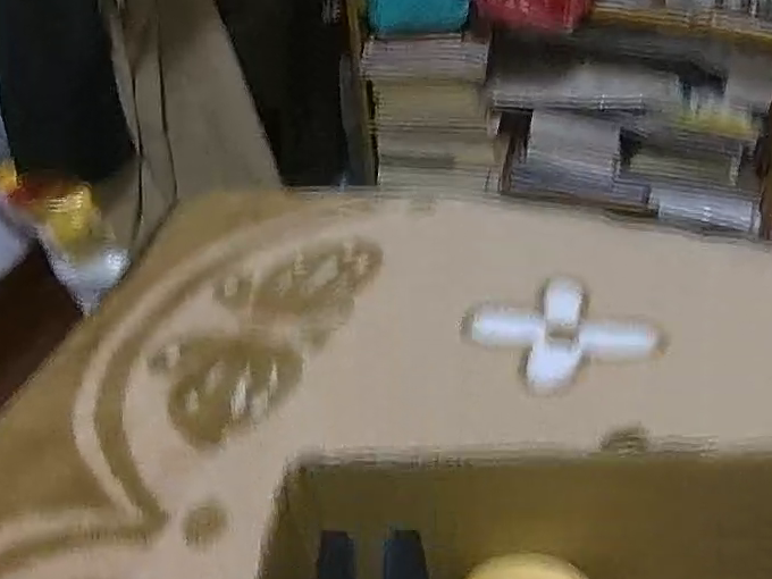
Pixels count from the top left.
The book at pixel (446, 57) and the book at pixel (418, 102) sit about 9.0 cm from each other.
